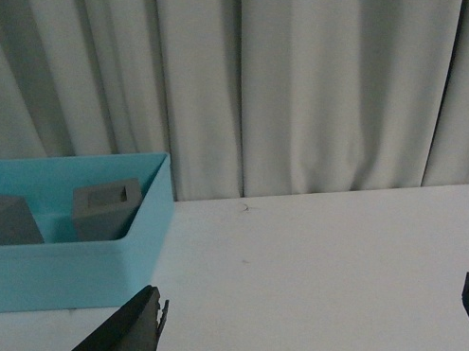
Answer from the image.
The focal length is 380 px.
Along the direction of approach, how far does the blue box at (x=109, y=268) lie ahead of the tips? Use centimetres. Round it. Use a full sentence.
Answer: The along-axis distance from the fingertips to the blue box at (x=109, y=268) works out to 25cm.
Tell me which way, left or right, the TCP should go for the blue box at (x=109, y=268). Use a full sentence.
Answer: Aligning the TCP with the blue box at (x=109, y=268) requires a shift to the left.
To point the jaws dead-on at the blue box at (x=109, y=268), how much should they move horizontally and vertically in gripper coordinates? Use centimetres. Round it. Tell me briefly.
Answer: The gripper should go 19cm left and 20cm down.
